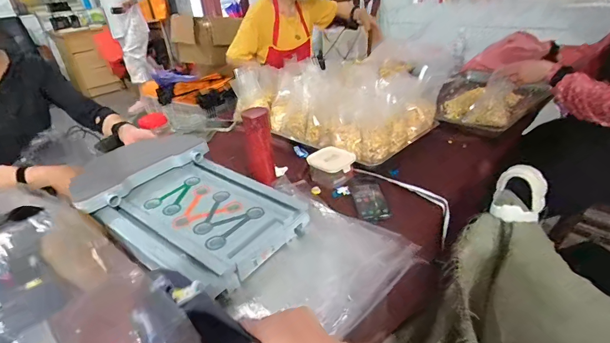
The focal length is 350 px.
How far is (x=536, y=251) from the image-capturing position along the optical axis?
0.774 meters

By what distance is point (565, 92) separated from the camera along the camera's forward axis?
102.7 centimetres

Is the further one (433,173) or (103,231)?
(433,173)

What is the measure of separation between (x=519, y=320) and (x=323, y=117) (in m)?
0.689

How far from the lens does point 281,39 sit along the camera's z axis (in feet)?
5.278

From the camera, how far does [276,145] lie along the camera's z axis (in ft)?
3.731

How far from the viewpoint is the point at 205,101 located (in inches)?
102.72

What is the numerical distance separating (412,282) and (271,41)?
1.206 metres

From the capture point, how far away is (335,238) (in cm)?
72.2

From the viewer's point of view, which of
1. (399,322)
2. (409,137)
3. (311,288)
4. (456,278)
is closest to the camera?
(311,288)

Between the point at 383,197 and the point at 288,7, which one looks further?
the point at 288,7

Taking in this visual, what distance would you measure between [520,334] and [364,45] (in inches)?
97.54

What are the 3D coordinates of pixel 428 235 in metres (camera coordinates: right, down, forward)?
(0.306, 0.157, 0.861)

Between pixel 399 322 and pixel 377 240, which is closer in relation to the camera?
pixel 377 240

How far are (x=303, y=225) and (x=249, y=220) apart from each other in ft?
0.398

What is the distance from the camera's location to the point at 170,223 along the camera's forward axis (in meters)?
0.731

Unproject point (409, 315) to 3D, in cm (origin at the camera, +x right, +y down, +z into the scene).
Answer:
(28.6, 39.3, 95.0)

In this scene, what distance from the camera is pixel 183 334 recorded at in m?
0.445

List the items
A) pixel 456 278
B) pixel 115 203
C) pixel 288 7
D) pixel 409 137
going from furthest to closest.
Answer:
pixel 288 7 > pixel 409 137 > pixel 456 278 > pixel 115 203

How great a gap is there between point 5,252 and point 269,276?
51.0 centimetres

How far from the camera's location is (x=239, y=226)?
71.1 cm

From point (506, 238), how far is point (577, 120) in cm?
57.6

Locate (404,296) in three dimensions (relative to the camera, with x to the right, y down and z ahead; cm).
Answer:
(26.8, 33.7, 94.2)
